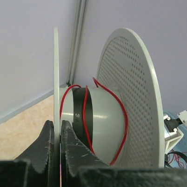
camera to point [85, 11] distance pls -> Roughly 832 millimeters from the viewpoint.
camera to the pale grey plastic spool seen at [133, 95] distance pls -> Roughly 166 millimeters from the viewpoint.
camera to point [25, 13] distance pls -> Roughly 619 millimeters from the viewpoint.
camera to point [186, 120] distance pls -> Roughly 337 millimeters from the viewpoint.
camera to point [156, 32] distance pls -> Roughly 721 millimeters from the viewpoint.
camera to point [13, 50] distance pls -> Roughly 644 millimeters from the viewpoint.
